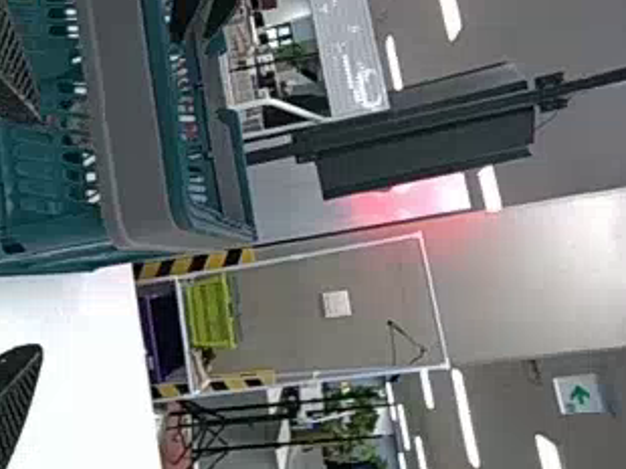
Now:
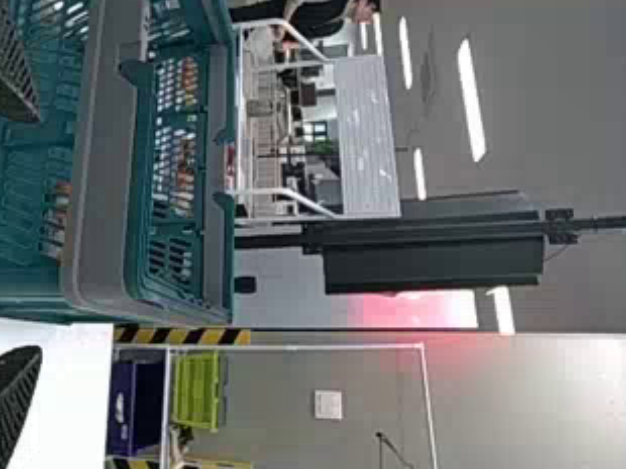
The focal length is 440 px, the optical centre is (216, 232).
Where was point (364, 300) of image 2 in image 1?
[359, 200]
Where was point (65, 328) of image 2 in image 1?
[92, 275]
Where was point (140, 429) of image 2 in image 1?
[164, 357]
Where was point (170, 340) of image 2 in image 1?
[176, 271]
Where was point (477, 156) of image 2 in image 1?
[452, 34]
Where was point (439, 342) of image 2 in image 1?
[436, 228]
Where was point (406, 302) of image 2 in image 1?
[399, 195]
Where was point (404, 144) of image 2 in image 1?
[376, 33]
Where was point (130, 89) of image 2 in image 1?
[133, 3]
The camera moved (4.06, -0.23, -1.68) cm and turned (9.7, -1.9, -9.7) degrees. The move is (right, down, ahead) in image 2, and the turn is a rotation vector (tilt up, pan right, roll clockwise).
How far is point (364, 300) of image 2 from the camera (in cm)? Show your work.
In image 1: (359, 200)
Lens distortion: small
With the camera's turn undone = (359, 200) rotated by (-9.7, 1.9, 9.7) degrees = (373, 301)
Parallax in x = 373 − 364 = 9 px, too small to triangulate
Depth ≈ 218.3 cm
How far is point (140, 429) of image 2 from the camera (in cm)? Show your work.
In image 1: (164, 357)
Lens distortion: small
With the camera's turn undone = (164, 357) rotated by (-9.7, 1.9, 9.7) degrees = (148, 431)
Parallax in x = 148 − 140 = 8 px, too small to triangulate
Depth ≈ 190.8 cm
